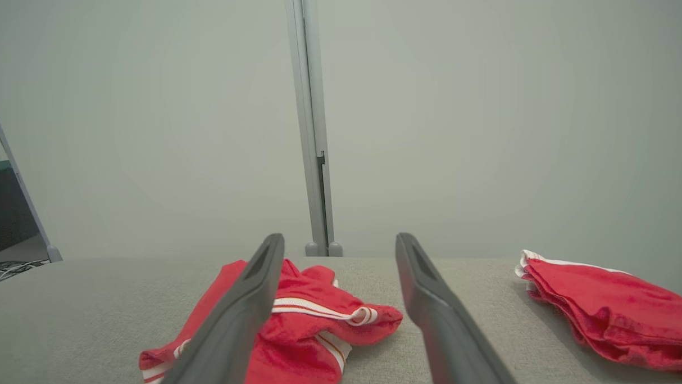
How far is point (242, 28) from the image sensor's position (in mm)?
672

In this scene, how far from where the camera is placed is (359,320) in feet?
0.711

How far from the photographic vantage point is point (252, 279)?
3.18 inches

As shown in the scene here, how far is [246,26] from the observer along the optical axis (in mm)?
669

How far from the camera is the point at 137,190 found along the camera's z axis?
2.677ft

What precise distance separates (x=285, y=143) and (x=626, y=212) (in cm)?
84.4

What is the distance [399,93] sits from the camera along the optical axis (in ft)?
2.188

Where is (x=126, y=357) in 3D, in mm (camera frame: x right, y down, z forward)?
(-214, 164, 251)

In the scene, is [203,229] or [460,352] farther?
[203,229]

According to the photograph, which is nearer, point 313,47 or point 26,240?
point 313,47

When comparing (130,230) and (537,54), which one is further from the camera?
(130,230)

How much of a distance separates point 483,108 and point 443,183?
0.616 feet

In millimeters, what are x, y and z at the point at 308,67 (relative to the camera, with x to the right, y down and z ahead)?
(-78, -296, 686)

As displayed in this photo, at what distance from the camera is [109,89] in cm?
74.1

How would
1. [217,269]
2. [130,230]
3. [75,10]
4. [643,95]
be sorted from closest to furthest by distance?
[217,269] → [643,95] → [75,10] → [130,230]

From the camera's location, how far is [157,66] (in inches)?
28.08

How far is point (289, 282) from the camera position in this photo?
9.53 inches

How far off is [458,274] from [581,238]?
52.8 cm

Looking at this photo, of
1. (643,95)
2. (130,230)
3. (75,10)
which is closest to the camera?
(643,95)

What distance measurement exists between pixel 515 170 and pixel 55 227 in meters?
1.421

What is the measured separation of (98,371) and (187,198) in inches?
24.91

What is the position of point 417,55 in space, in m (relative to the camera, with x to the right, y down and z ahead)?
(0.168, -0.300, 0.642)

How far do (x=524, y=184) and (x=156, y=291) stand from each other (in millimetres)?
780
